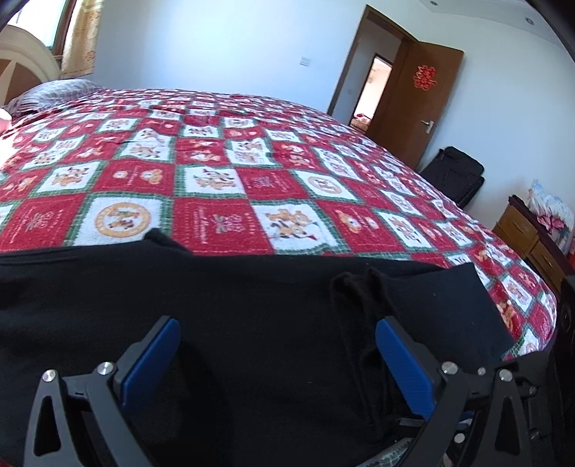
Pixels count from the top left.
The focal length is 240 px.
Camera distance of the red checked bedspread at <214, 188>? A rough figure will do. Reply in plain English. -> Measured from the camera, the red checked bedspread at <214, 188> is 26 centimeters away.
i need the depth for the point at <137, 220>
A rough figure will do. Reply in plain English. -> In camera coordinates, the point at <137, 220> has a depth of 18 centimeters.
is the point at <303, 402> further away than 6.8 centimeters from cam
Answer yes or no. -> Yes.
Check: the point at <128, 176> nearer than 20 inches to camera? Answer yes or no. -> Yes.
